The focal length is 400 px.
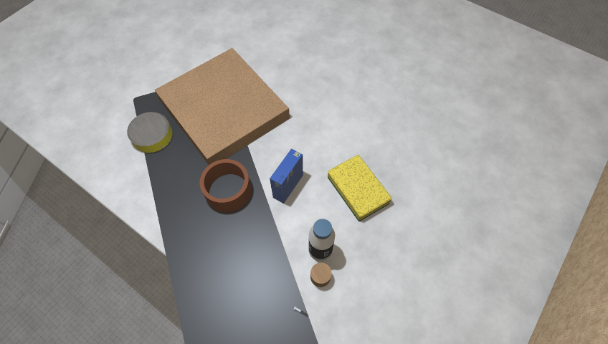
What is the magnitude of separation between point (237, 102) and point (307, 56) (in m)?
0.228

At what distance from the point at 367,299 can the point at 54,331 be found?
1301 millimetres

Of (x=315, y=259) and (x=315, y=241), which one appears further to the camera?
(x=315, y=259)

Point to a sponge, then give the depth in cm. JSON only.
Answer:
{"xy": [358, 188], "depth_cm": 76.9}

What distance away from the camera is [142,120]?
83.6 cm

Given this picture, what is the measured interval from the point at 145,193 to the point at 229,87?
283 mm

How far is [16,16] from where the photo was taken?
103.4cm

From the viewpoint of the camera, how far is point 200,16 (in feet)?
3.379

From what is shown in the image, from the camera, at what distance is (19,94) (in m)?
0.913

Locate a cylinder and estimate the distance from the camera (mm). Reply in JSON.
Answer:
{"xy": [320, 274], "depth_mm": 690}

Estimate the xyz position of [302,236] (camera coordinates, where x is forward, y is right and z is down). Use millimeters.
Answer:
(752, -2, 120)

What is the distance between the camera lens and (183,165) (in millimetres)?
825

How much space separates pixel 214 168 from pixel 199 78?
0.763 feet

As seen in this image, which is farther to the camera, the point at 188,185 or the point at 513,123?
the point at 513,123

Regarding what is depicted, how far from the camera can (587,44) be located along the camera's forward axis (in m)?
2.081

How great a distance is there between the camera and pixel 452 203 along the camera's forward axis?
0.782 meters

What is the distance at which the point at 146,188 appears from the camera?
80.1 centimetres

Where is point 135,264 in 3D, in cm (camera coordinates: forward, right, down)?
(155.4, -65.1, 35.9)

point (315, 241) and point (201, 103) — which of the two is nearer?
point (315, 241)

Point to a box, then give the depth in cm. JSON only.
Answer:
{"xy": [287, 175], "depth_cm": 71.7}
